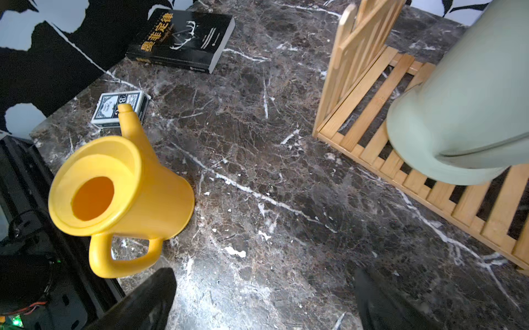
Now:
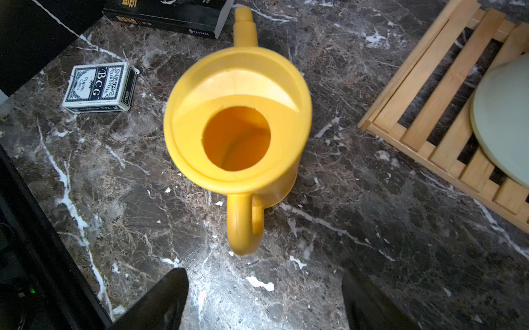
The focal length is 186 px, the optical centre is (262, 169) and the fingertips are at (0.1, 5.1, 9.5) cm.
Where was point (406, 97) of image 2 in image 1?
[344, 113]
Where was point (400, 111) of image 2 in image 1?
[339, 124]
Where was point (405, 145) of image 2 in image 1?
[342, 147]
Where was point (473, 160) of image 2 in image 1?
[389, 157]
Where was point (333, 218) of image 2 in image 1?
[292, 202]
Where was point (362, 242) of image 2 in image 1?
[313, 219]
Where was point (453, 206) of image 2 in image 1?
[380, 191]
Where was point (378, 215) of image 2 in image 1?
[325, 199]
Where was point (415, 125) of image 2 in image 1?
[350, 133]
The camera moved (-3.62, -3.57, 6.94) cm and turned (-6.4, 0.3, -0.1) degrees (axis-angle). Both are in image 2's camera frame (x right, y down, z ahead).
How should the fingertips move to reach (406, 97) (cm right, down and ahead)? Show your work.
Match in image 1: (344, 113)
Lens distortion: small
Without the rotation = (344, 113) rotated by (6.4, -0.3, 0.1) degrees = (346, 90)
Shift in x = 346 - 406 = -60 px
Pixels from centre = 346 - 262 = 84 px
Depth = (focal length * move right - pixels from centre * move ahead) / shift = (186 * (-3.62) - 84 * 6.94) / (-60) = (-673.32 - 582.96) / (-60) = -1256.28 / (-60) = 20.9 cm
Right of the camera: about 16.3 cm
Down from the camera: about -7.7 cm
From the fingertips = (right, down, depth) - fingertips = (16.3, -7.7, 20.9) - (0.1, 5.1, 9.5) = (16.2, -12.8, 11.4) cm
Between the fingers? no
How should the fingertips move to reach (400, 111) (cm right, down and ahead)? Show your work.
Match in image 1: (339, 124)
Lens distortion: small
Without the rotation = (339, 124) rotated by (6.4, -0.3, 0.1) degrees = (341, 102)
Shift in x = 341 - 400 = -59 px
Pixels from centre = 341 - 262 = 79 px
Depth = (focal length * move right - pixels from centre * move ahead) / shift = (186 * (-3.62) - 79 * 6.94) / (-59) = (-673.32 - 548.26) / (-59) = -1221.58 / (-59) = 20.7 cm
Right of the camera: about 15.5 cm
Down from the camera: about -6.0 cm
From the fingertips = (right, down, depth) - fingertips = (15.5, -6.0, 20.7) - (0.1, 5.1, 9.5) = (15.4, -11.1, 11.2) cm
Between the fingers? no
